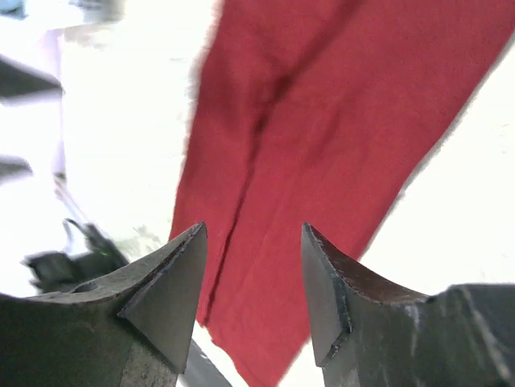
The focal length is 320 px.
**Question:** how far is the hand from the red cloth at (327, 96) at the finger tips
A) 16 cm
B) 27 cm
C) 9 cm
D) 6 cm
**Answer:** A

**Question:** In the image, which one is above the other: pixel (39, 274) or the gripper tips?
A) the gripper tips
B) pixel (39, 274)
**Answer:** A

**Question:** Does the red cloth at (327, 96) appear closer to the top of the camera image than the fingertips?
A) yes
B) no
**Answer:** A

